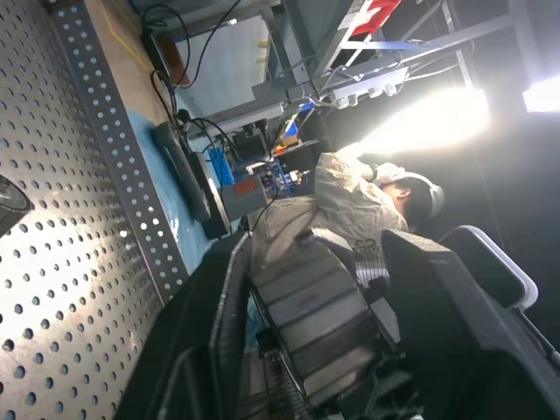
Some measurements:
> Of pixel <175, 45> and pixel <281, 234>, which one is farther from the camera?
a: pixel <281, 234>
b: pixel <175, 45>
a: pixel <281, 234>
> How much is the distance from pixel <13, 297> to the person @ <367, 185>?
a: 68 cm
b: 110 cm
c: 41 cm
d: 25 cm
b: 110 cm
> Estimate depth: the person @ <367, 185>.
a: 118 cm
b: 63 cm
c: 418 cm
d: 222 cm
a: 118 cm
> How do pixel <63, 290> and pixel <105, 110> compare, which is closer to the camera?
a: pixel <105, 110>
b: pixel <63, 290>
b: pixel <63, 290>
> Along the viewing direction, how far away is pixel <109, 26>?
a: 21 cm
b: 34 cm
c: 58 cm
d: 96 cm
c: 58 cm
> how far pixel <105, 110> from pixel <14, 128>
a: 7 cm
b: 3 cm
c: 14 cm
d: 2 cm
c: 14 cm
